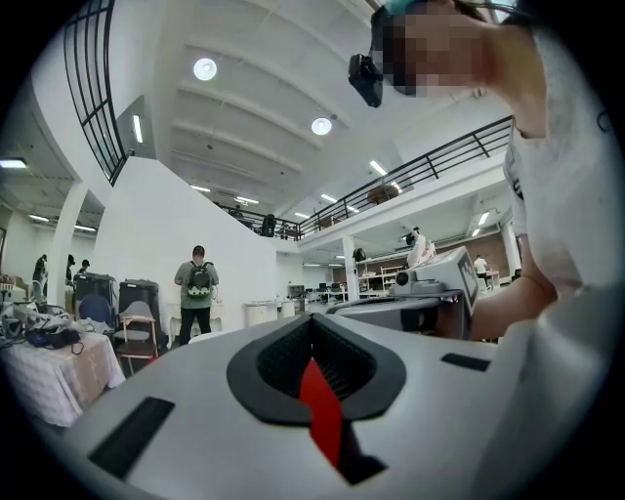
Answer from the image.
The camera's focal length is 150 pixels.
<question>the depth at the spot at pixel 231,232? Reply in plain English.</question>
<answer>Roughly 2.95 m from the viewpoint.</answer>
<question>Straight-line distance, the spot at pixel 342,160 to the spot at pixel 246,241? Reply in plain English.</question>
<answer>Somewhere around 4.19 m.</answer>
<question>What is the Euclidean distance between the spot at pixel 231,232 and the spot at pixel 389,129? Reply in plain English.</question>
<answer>Looks like 5.00 m.</answer>
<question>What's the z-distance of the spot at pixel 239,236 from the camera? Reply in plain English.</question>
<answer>It's roughly 3.10 m from the lens.</answer>
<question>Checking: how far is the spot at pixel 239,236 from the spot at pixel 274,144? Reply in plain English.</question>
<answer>About 3.46 m, straight-line.</answer>
